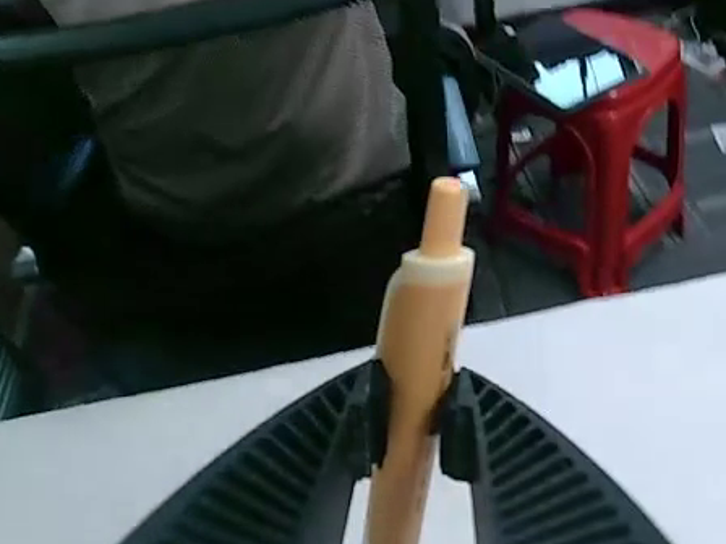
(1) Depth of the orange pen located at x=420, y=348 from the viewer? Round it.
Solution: Maybe 14 centimeters.
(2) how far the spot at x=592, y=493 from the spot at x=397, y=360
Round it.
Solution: I'd say 5 centimeters.
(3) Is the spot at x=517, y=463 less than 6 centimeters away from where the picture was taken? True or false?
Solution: False.
